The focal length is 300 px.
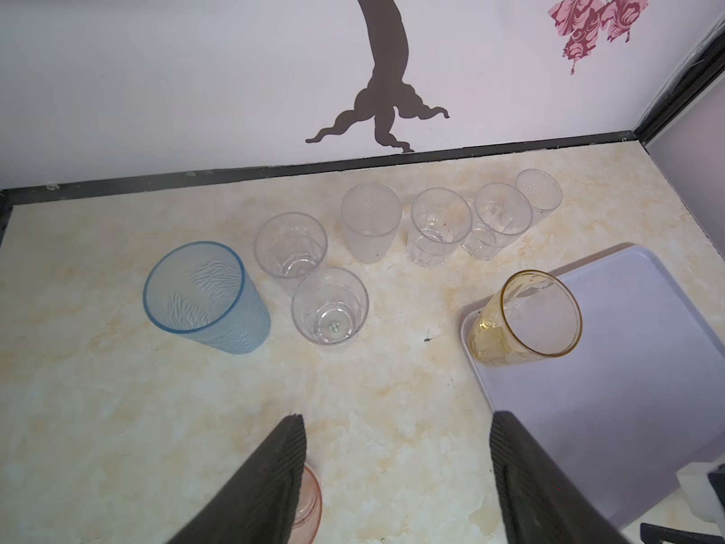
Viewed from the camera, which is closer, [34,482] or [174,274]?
[174,274]

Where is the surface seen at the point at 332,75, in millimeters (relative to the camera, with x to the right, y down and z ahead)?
(-41, -266, 438)

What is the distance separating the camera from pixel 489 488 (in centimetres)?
34.9

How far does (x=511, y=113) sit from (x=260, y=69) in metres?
0.440

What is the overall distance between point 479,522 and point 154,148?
0.639 m

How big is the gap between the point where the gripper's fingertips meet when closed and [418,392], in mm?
316

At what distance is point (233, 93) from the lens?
17.18 inches

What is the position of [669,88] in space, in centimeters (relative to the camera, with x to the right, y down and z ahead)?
(63.2, -35.2, 54.0)

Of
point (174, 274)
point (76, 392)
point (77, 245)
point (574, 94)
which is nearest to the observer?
point (174, 274)

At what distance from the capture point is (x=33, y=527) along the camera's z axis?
1.128 feet

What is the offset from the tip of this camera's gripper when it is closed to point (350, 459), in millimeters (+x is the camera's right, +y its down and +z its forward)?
(-20, 153, 267)

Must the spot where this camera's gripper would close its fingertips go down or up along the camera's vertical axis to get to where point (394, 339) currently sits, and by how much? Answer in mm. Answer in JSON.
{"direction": "down", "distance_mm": 38}

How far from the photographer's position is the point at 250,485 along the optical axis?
70mm

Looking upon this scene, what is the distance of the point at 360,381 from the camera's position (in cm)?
39.5

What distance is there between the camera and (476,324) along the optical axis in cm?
37.6

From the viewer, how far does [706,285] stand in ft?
1.479

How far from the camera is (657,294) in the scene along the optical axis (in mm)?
441

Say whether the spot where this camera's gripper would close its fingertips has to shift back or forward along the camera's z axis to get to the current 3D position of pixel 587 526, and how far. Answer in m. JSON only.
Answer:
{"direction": "back", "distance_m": 0.042}

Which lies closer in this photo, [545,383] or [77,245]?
[545,383]

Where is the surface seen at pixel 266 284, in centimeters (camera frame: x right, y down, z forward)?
(-13.1, 1.5, 44.6)

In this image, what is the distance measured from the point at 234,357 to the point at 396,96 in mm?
430

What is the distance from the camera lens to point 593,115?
575mm

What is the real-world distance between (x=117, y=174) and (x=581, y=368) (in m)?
0.747

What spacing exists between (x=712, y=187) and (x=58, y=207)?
1.124 m

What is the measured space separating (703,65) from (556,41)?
333 mm

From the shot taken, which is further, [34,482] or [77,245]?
[77,245]

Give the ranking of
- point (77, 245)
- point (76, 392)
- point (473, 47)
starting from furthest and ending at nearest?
1. point (77, 245)
2. point (473, 47)
3. point (76, 392)
